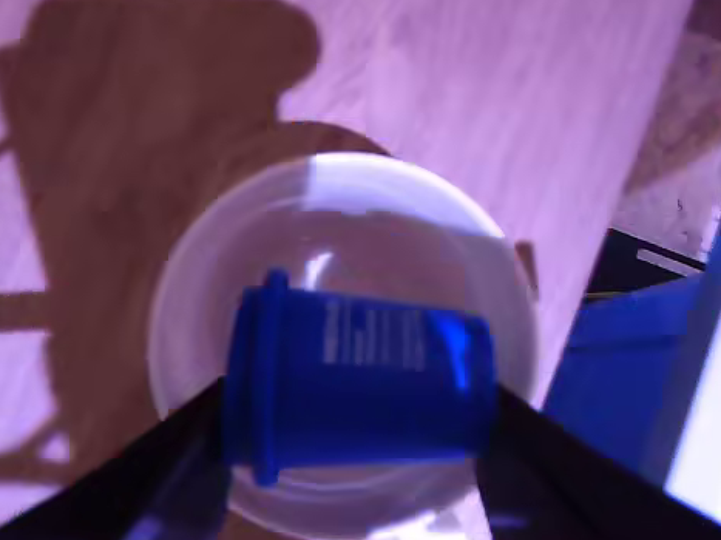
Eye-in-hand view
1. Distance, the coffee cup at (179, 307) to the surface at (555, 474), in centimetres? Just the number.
8.2
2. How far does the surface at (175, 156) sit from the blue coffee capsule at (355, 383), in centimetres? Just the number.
14.4
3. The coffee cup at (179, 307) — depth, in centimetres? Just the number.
14.4
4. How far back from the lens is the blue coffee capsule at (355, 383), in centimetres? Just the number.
10.2
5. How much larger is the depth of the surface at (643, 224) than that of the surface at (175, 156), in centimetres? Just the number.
82.0
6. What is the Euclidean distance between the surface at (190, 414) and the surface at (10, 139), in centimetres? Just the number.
14.7
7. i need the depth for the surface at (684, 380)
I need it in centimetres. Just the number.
25.4
